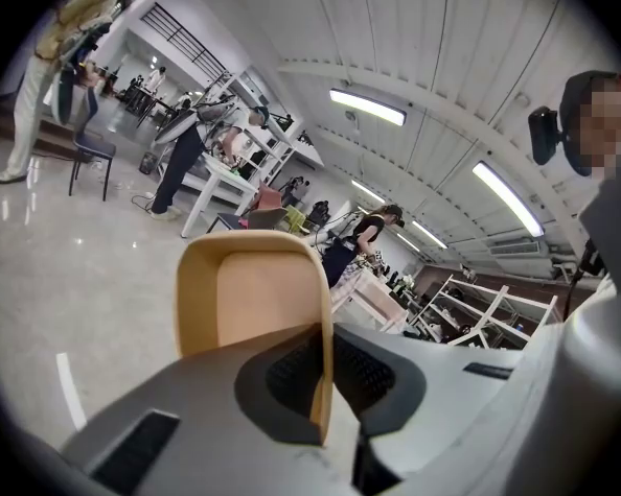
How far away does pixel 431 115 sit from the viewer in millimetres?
1263

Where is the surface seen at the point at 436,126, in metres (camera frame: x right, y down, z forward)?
(1.610, -1.564, 1.358)

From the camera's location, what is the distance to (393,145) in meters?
2.35

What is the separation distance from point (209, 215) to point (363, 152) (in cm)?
339.0

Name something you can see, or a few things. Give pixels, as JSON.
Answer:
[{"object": "container", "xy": [247, 297]}]

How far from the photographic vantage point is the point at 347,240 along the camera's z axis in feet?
4.82

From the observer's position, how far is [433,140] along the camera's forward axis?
1.60 metres

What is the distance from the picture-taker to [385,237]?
4686mm

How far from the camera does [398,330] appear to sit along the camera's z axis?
1187 mm

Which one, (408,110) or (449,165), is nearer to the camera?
(408,110)

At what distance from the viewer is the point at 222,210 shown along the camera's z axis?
2.59 meters

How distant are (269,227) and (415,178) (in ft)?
9.97

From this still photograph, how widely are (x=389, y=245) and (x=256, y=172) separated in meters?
4.31

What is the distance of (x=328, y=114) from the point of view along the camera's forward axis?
2.68 m

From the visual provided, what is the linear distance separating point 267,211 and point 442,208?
3.59 metres

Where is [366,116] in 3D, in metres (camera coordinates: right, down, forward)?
(0.931, -2.240, 2.101)

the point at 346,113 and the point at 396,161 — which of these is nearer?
the point at 346,113

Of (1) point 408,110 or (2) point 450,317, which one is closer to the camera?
(1) point 408,110
